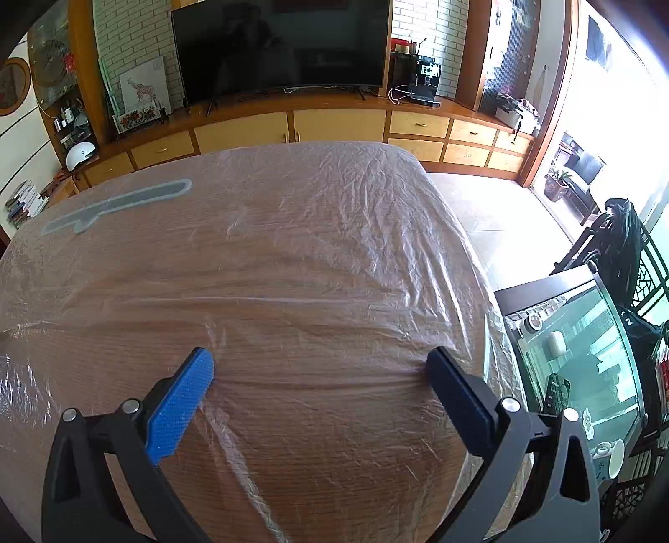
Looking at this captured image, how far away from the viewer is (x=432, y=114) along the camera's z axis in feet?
4.017

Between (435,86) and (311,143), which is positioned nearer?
(311,143)

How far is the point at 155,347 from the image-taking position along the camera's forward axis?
11.3 cm

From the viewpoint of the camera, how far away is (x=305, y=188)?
0.186m

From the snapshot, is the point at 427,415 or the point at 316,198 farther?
the point at 316,198

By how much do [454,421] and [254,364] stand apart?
0.088m

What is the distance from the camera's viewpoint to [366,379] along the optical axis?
0.108 m

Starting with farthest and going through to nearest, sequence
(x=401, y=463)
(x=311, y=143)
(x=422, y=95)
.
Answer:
(x=422, y=95), (x=311, y=143), (x=401, y=463)

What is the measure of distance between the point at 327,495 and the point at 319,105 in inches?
58.97

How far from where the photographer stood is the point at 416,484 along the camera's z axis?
0.247ft

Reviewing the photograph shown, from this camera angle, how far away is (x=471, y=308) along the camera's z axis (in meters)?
0.127

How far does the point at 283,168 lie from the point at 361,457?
0.212m

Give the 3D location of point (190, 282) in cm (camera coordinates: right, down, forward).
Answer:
(-7.7, 0.0, 13.7)

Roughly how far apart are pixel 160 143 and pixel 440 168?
6.046 ft

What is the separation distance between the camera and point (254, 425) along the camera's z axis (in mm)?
93

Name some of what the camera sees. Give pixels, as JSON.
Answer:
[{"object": "glass side table", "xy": [586, 347]}]

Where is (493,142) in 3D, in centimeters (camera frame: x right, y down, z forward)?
(125.8, -103.2, 138.1)

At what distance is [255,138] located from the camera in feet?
4.116
